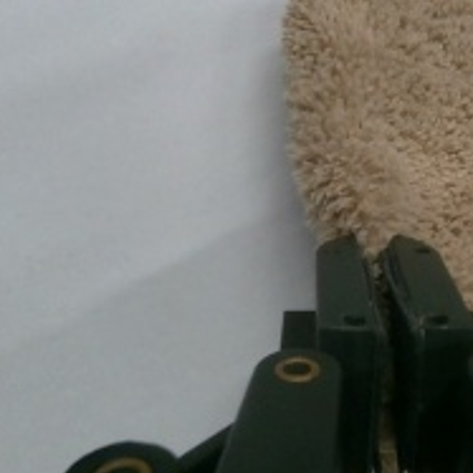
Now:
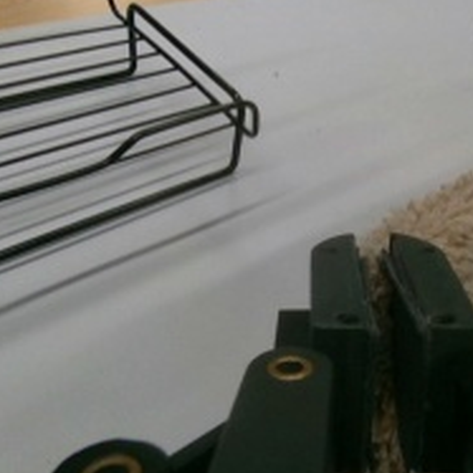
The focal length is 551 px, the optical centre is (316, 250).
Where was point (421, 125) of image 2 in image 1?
out of view
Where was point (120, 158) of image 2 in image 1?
out of view
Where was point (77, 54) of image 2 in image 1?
out of view
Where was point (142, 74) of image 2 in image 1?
out of view
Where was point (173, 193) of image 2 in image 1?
out of view
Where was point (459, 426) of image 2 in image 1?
on the gripper
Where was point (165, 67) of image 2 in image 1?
out of view
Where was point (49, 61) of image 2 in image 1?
out of view
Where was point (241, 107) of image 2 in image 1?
out of view
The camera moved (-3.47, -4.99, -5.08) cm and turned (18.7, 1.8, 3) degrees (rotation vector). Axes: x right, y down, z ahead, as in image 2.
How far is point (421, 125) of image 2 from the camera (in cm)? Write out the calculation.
Same point in image 1: out of view, so can't triangulate
Depth by eye ≈ 35.5 cm
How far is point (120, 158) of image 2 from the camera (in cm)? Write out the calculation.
Same point in image 1: out of view, so can't triangulate
Depth by eye ≈ 28.3 cm
